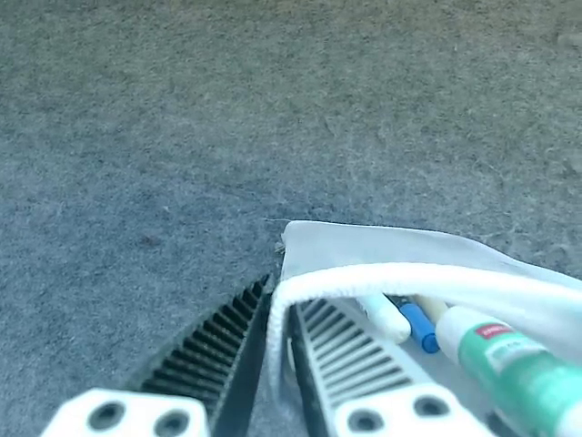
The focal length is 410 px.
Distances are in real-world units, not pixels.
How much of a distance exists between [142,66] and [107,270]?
0.174 metres

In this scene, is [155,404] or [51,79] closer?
[155,404]

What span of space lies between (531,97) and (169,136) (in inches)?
10.94

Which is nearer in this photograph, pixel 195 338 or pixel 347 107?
pixel 195 338

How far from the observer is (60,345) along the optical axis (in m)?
0.271

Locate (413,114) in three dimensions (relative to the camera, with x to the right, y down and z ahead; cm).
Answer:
(9.2, -7.0, 31.0)

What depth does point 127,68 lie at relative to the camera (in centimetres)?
34.9

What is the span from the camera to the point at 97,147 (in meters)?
0.324

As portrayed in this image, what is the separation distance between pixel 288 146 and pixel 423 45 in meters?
0.138

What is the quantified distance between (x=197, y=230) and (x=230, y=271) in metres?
0.039

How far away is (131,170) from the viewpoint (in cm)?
31.4

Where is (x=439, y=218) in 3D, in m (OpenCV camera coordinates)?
(0.102, 0.007, 0.282)

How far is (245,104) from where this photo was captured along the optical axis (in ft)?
1.046

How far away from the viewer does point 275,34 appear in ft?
1.114

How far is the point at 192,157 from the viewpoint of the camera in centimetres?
31.0

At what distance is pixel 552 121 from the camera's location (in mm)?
306

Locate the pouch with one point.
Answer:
(382, 246)

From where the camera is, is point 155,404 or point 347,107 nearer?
point 155,404
